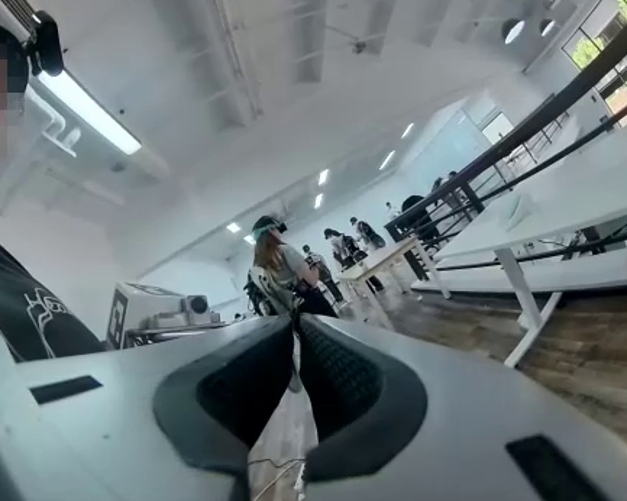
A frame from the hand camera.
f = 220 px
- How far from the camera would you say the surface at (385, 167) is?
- 5.65 m
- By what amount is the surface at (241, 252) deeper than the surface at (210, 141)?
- 2.59 m
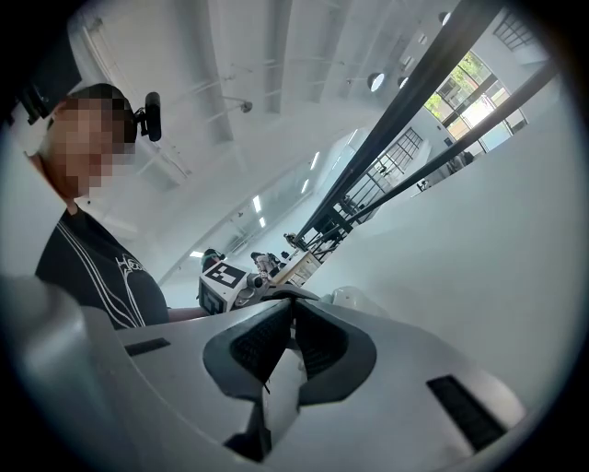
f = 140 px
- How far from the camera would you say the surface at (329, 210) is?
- 0.94 m
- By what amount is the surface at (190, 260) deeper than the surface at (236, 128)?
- 2.11 m
